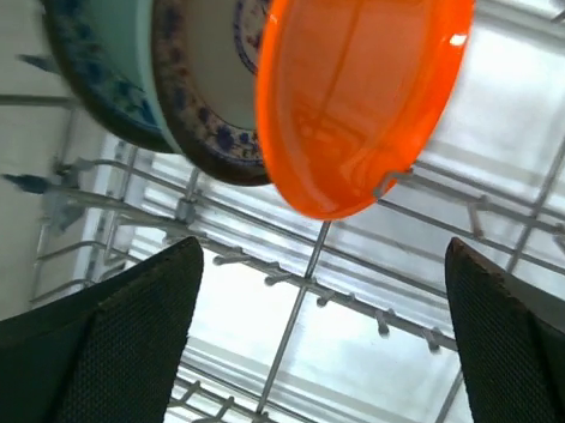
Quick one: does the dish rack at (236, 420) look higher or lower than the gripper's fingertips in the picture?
Lower
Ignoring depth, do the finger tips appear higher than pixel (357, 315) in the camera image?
Yes
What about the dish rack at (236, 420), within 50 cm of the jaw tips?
Yes
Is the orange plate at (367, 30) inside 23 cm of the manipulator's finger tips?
Yes
